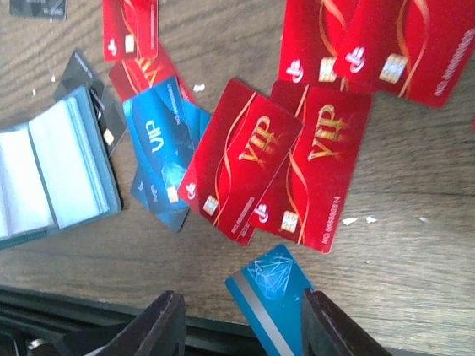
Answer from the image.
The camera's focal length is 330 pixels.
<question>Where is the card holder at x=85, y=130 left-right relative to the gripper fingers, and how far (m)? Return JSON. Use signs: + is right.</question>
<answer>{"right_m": -0.125}</answer>
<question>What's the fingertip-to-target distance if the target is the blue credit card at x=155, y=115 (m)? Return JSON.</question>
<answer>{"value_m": 0.169}</answer>
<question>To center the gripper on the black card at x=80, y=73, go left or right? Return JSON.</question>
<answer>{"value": "left"}</answer>
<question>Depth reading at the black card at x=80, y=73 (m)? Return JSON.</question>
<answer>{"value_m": 0.265}</answer>
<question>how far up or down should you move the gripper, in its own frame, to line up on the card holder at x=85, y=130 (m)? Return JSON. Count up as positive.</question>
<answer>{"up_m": 0.005}</answer>
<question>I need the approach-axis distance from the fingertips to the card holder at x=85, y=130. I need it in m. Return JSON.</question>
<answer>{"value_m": 0.183}</answer>
